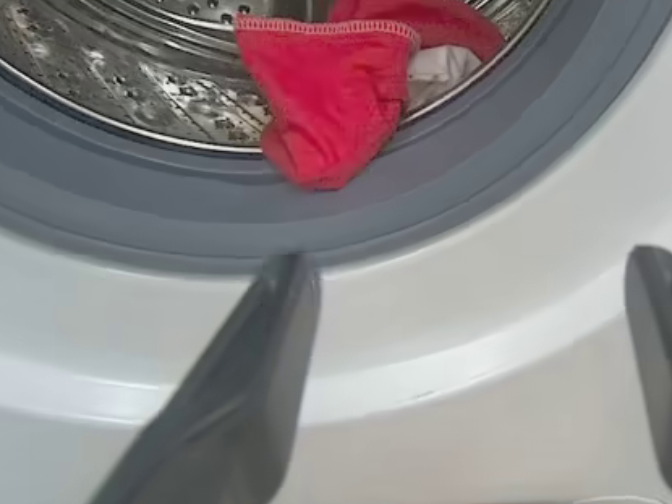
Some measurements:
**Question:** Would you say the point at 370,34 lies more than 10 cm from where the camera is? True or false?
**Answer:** True.

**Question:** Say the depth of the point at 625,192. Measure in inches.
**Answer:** About 12.8 in.

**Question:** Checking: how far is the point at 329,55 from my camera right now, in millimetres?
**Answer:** It's 367 mm away.

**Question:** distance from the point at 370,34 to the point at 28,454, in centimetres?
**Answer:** It's about 24.3 cm.

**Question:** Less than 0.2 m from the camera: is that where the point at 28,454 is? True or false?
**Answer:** False.

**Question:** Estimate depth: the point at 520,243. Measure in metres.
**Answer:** Maybe 0.343 m.

